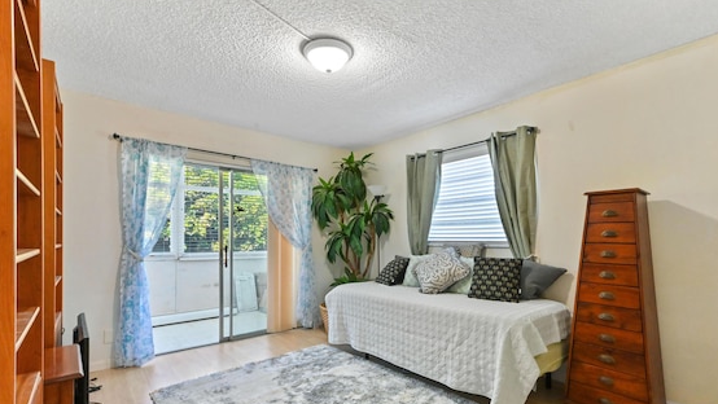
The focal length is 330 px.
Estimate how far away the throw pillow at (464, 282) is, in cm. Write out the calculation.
Endpoints: (471, 257), (457, 293)
Physical size ≈ 36.4 cm
Apparent size = √((471 − 457)² + (293 − 257)²) = 39 px
Depth = focal length × physical size / apparent size = 330 × 36.4 / 39 = 308.0 cm
